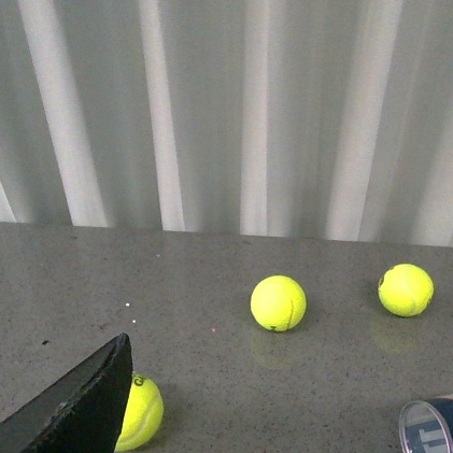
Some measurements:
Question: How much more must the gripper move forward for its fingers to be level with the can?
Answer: Approximately 12.0 centimetres.

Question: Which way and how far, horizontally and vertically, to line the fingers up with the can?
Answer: Right 12.5 centimetres, down 19.4 centimetres.

